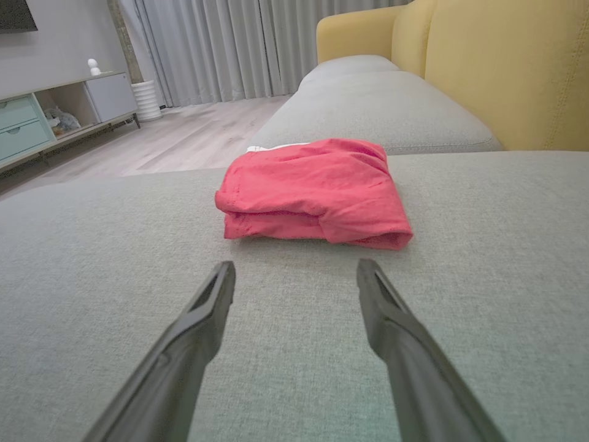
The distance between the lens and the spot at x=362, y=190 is 25.0 cm.
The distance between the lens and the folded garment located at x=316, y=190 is 24.7 cm.
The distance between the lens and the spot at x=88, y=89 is 236.4 cm.
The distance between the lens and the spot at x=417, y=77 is 123.3 cm.
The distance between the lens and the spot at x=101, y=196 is 42.7 cm.
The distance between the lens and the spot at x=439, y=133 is 61.0 cm.
